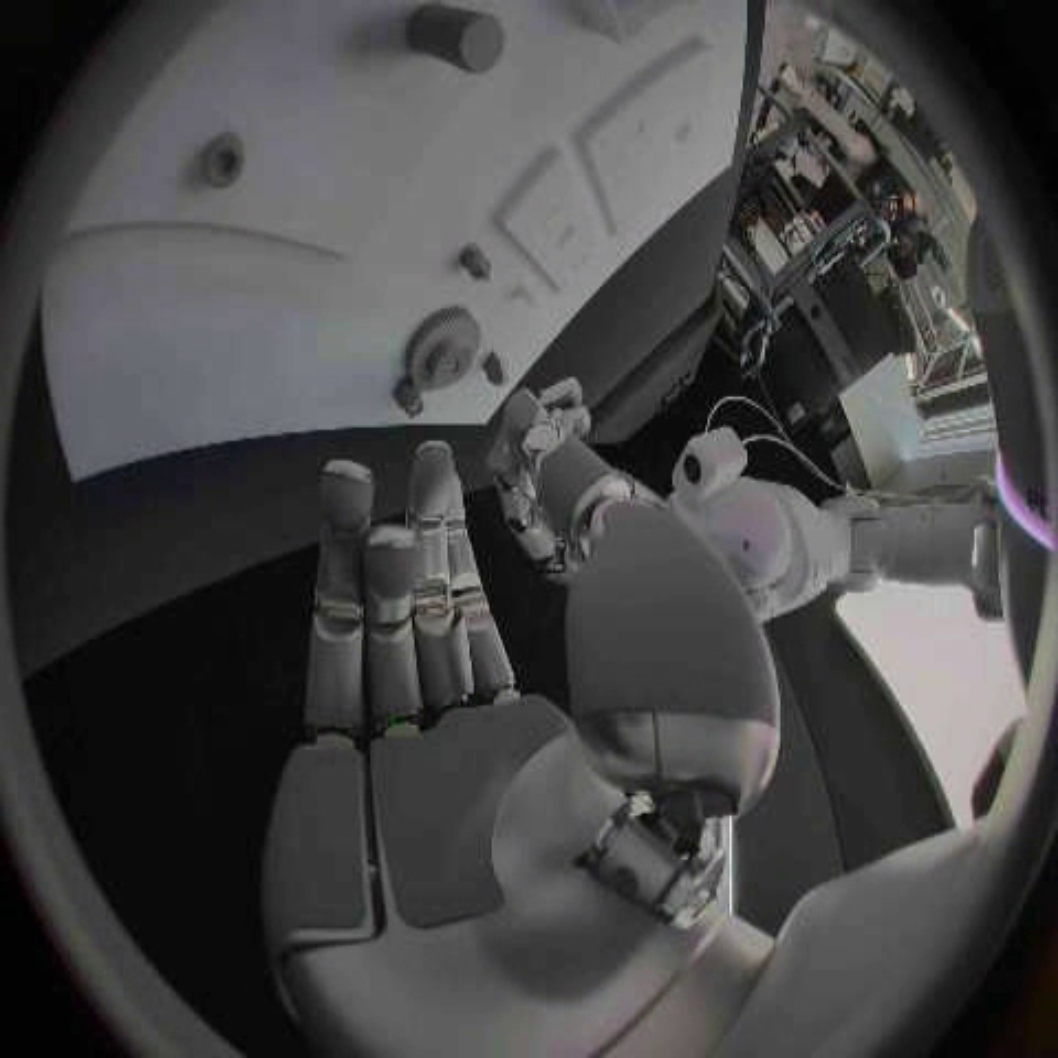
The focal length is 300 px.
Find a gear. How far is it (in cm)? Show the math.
Position in the image: (441, 344)
Edges: (409, 374), (478, 323)
Size in pixels = sqrt((478 - 409)^2 + (374 - 323)^2) = 86 px
Real size: about 5.8 cm
Depth = focal length * real size / size in pixels = 300 * 5.8 / 86 = 20.2 cm
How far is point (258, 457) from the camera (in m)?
0.157
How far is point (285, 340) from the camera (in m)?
0.113
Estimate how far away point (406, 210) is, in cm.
10.4
